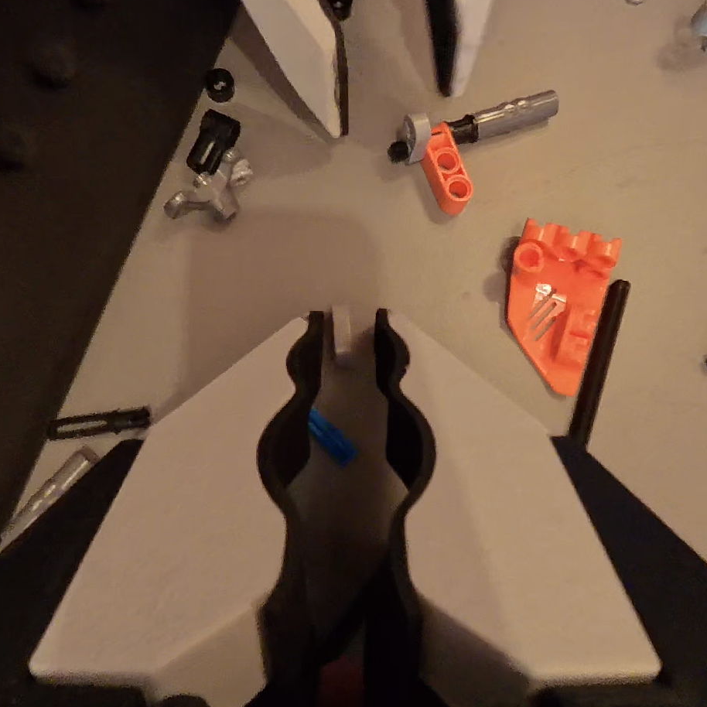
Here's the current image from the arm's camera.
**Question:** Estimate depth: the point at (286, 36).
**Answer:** around 5.4 inches

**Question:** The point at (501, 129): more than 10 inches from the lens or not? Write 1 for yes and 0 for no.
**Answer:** 0

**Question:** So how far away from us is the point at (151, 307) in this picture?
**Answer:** around 6.1 inches

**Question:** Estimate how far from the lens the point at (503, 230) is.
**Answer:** around 6.6 inches

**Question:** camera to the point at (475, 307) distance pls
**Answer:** around 6.4 inches

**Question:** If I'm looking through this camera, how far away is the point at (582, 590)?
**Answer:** around 2.8 inches

